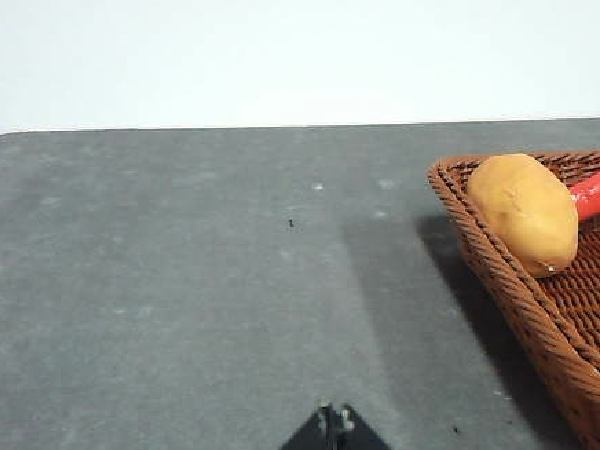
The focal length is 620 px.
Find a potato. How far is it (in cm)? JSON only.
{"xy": [519, 196], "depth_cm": 38.2}
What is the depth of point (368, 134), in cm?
71.3
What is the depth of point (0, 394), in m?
0.323
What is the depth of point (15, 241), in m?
0.472
